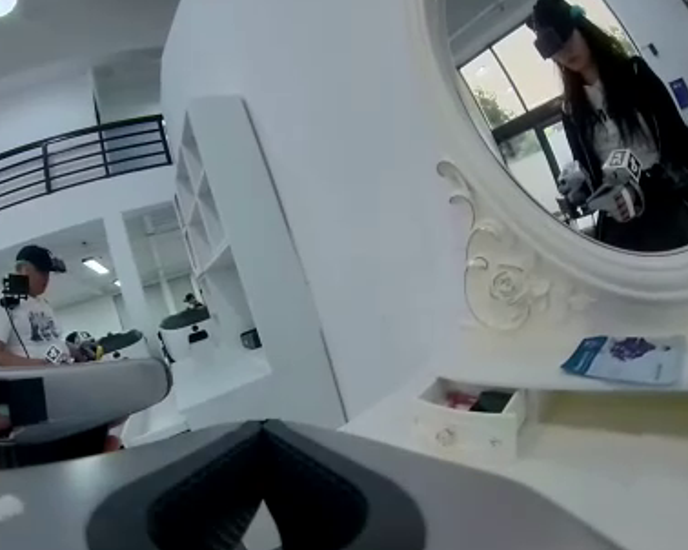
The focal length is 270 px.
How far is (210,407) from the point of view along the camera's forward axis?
0.80 metres

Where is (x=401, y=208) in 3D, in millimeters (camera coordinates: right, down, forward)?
(135, -152, 646)

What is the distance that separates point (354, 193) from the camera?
0.75 metres

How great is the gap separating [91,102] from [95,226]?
2088 mm

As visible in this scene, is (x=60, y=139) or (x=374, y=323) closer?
(x=374, y=323)

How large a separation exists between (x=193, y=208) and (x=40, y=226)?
2.50m

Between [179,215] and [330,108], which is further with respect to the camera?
[179,215]

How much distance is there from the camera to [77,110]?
2359 mm

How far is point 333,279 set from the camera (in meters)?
0.94

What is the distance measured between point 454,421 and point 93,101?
497.3 cm

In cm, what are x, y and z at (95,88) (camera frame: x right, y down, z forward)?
(-339.0, -288.1, 249.8)

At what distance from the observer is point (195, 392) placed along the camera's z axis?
89.9 centimetres

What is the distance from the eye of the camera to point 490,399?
0.39 m

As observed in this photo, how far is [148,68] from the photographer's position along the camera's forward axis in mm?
3005

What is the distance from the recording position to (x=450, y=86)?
0.41 meters

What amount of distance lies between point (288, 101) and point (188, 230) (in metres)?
1.07

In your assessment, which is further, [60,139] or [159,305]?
[159,305]

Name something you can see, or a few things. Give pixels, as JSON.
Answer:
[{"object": "mirror", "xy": [610, 75]}]
